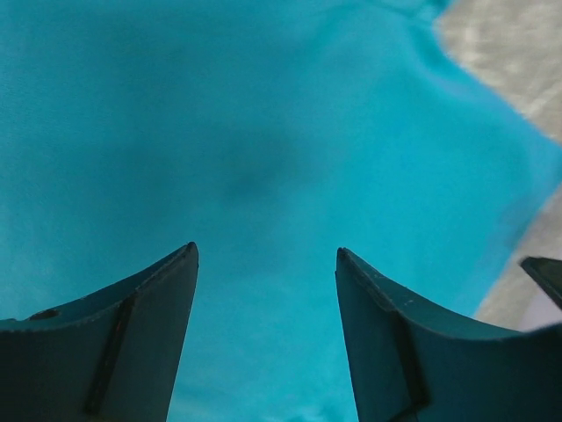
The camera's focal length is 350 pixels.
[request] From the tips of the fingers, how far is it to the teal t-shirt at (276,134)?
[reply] 7.8 cm
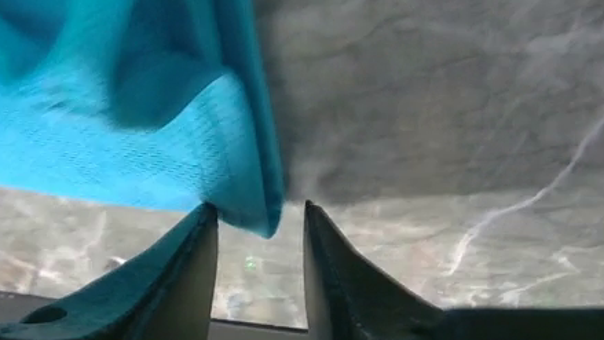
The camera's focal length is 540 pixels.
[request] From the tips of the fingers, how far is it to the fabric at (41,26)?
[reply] 7.4 cm
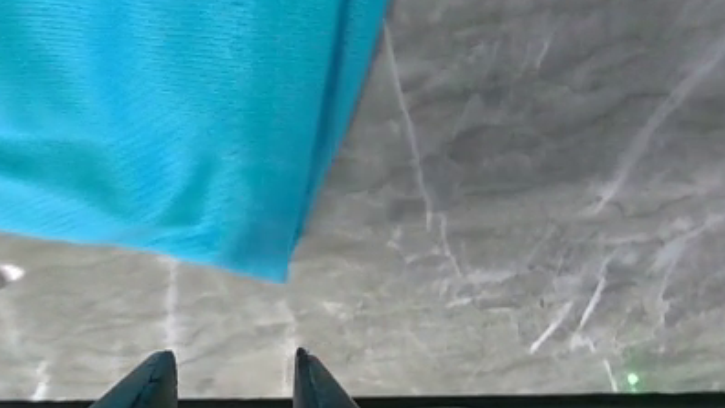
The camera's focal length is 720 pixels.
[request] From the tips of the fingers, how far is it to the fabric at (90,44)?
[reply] 6.9 cm
